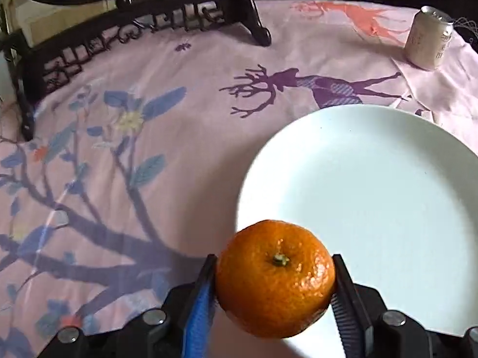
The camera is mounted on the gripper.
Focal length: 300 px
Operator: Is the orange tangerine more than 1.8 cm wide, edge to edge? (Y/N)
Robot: Y
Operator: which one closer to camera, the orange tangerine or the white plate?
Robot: the orange tangerine
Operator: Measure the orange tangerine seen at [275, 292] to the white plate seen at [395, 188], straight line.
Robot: 20.7 cm
